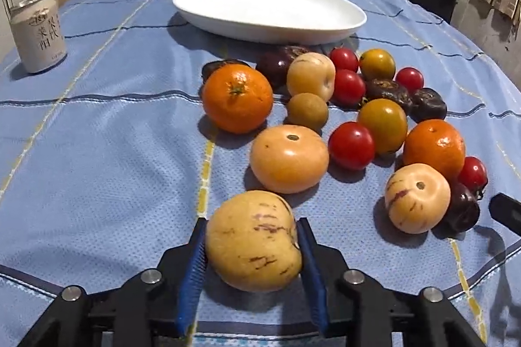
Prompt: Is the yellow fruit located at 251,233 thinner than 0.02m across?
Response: no

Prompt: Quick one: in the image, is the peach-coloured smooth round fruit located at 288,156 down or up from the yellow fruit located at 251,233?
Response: up

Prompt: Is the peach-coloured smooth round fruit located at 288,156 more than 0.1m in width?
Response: no

